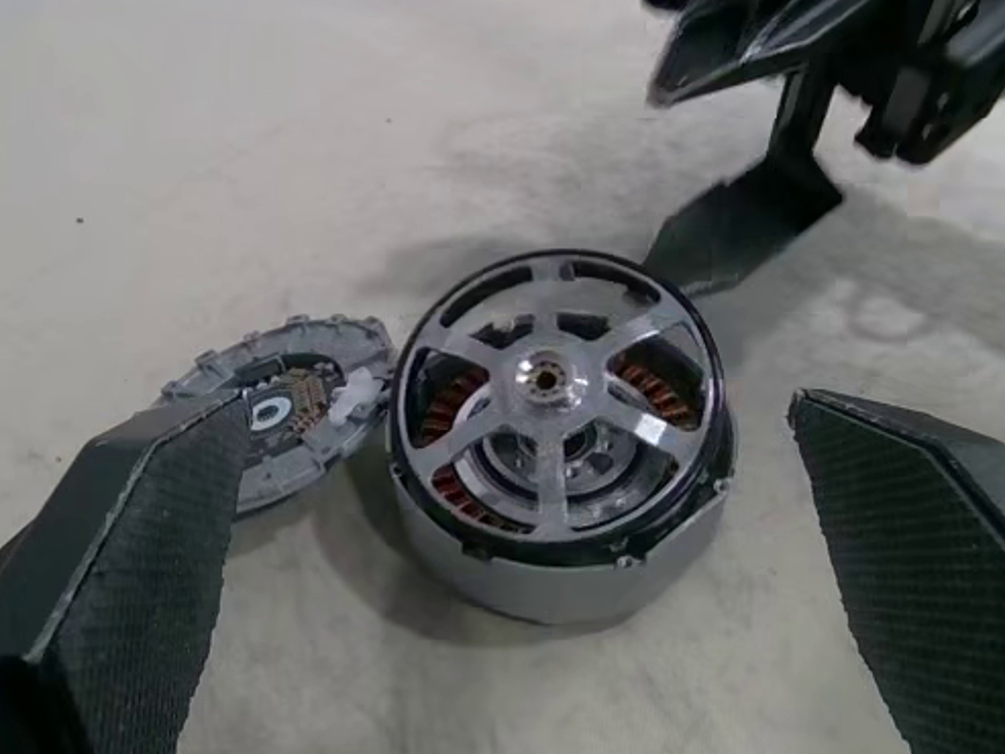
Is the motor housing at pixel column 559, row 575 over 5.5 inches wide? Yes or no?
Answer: no
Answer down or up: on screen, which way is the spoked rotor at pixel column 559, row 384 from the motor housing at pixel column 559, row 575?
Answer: up
